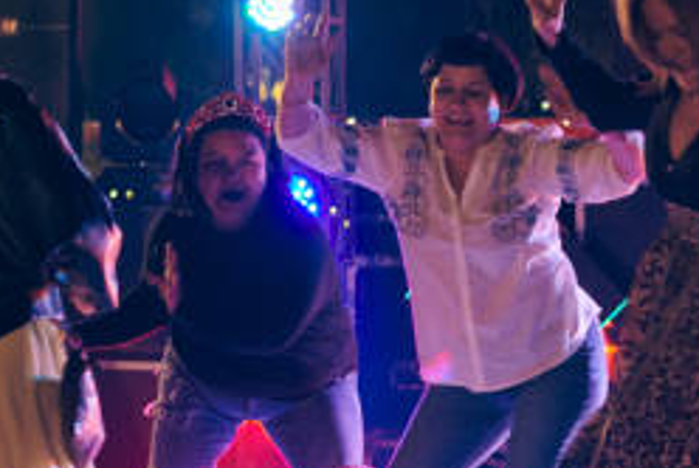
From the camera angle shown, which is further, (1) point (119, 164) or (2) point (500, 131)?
(1) point (119, 164)

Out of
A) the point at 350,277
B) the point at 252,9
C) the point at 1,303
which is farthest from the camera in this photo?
the point at 252,9

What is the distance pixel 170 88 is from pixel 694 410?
546 centimetres

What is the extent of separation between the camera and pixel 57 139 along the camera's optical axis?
3537 millimetres

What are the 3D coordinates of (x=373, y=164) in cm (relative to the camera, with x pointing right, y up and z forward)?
(7, 20, 492)

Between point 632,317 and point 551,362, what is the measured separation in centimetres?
80

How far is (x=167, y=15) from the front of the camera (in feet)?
46.0

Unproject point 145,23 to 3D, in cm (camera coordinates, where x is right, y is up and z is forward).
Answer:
(-166, 169, 1407)

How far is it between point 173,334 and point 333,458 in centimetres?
65

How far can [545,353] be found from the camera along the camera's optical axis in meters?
4.65

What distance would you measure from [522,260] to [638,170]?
1.39ft

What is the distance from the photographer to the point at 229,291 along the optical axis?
523cm

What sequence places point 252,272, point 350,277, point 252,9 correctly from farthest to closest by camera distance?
1. point 252,9
2. point 350,277
3. point 252,272

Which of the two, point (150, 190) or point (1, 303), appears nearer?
point (1, 303)

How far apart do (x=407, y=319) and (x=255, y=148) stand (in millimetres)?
3048

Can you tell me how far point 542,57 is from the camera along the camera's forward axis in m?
4.33

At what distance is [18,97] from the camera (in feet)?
11.5

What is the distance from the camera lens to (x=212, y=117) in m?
5.25

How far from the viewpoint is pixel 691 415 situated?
12.2ft

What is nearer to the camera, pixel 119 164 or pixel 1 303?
pixel 1 303

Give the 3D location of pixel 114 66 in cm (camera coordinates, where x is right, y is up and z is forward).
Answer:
(-192, 137, 1418)

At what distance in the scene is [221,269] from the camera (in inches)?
206

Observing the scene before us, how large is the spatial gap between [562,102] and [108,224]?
4.65ft
